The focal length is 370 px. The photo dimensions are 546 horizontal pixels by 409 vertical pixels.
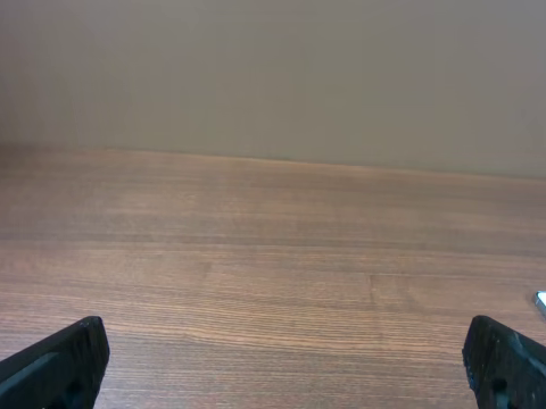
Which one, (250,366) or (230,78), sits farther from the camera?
(230,78)

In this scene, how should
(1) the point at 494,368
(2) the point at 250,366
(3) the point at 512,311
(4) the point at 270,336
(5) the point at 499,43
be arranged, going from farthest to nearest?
(5) the point at 499,43 → (3) the point at 512,311 → (4) the point at 270,336 → (2) the point at 250,366 → (1) the point at 494,368

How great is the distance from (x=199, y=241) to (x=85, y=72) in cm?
37.2

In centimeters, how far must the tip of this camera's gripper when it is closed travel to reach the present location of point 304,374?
20.7

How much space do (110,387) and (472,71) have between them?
60.4 centimetres

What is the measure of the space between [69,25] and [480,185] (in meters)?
0.682

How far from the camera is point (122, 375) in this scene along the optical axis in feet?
0.900

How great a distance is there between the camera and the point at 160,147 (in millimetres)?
649

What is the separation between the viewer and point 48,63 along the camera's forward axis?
593mm

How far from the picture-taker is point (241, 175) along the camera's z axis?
1.897 ft

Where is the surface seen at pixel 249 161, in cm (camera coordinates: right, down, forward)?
(-3.9, -7.2, 62.3)

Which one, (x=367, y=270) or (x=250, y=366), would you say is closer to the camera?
(x=250, y=366)

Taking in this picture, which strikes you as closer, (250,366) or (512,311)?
(250,366)

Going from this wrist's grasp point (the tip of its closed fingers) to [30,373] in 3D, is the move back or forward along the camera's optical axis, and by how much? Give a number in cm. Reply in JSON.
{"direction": "back", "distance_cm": 2.7}

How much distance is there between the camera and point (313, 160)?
640 mm

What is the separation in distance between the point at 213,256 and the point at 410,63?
409 mm

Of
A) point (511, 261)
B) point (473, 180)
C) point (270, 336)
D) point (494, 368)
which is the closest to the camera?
point (494, 368)

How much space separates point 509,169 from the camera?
61.9cm

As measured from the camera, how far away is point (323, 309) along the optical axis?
33.7 centimetres

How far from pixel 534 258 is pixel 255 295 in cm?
32.9

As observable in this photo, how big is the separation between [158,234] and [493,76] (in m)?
0.535

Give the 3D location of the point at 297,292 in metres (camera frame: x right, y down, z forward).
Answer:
(0.024, 0.085, 0.356)

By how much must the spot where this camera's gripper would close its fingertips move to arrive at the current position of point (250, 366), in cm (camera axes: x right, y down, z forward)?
(-2.0, 9.1, 18.9)

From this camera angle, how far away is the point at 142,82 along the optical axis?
59.6 centimetres

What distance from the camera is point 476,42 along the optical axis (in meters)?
0.524

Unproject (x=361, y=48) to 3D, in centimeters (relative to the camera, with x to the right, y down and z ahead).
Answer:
(13.1, -23.3, 54.2)

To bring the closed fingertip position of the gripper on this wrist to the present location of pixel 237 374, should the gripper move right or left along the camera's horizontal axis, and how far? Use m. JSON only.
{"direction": "left", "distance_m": 0.030}
